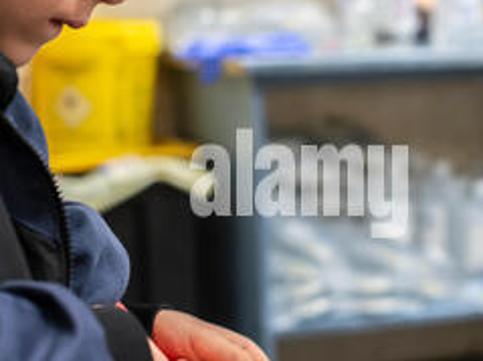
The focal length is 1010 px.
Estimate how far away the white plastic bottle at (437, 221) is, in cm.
218.0
